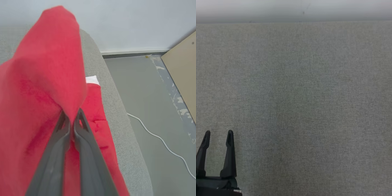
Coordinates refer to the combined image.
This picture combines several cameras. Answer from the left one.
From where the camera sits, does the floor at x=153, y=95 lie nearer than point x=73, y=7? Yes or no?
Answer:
no
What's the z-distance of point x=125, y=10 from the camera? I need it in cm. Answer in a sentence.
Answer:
From where the picture was taken, point x=125, y=10 is about 54.6 centimetres away.
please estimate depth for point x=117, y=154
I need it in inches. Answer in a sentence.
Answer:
Along the camera's viewing axis, point x=117, y=154 is 10.4 inches out.
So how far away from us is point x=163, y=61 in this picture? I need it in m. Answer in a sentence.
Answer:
The camera is separated from point x=163, y=61 by 1.148 metres.
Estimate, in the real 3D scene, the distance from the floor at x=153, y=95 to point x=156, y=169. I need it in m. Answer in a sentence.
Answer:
Measured point to point, the floor at x=153, y=95 and point x=156, y=169 are 0.455 metres apart.
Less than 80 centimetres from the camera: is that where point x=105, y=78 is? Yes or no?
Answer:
yes
